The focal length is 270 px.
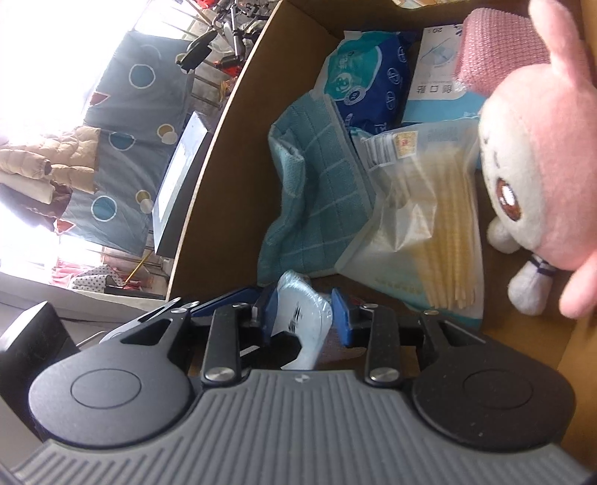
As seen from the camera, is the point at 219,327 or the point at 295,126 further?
the point at 295,126

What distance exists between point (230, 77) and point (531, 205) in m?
2.472

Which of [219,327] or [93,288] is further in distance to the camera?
[93,288]

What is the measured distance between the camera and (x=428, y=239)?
0.150 meters

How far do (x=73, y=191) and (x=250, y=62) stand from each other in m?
2.108

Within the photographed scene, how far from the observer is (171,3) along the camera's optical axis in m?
1.609

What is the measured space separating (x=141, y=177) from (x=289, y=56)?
2.153 meters

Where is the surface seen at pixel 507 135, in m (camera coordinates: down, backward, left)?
(-0.036, -0.083, -0.080)

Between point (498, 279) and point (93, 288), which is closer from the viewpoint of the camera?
point (498, 279)

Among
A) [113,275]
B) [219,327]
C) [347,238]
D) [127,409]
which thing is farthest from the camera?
[113,275]

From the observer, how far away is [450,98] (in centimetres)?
16.7

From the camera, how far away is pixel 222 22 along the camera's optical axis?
152.1 centimetres

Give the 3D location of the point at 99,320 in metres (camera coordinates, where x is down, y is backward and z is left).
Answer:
(0.474, -1.104, 1.034)

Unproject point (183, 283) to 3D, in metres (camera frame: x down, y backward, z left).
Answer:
(0.047, -0.219, 0.100)

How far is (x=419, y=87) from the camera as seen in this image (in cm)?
18.8

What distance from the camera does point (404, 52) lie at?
0.196 meters

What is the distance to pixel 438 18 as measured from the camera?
0.166 metres

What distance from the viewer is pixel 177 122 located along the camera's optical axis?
6.590 ft

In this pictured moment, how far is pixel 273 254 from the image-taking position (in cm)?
23.4

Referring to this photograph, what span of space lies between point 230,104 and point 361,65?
0.116 meters

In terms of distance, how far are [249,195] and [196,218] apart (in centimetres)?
5.1

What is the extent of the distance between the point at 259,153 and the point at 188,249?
0.335ft

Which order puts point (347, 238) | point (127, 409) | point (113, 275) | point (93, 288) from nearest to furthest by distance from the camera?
point (127, 409) → point (347, 238) → point (93, 288) → point (113, 275)
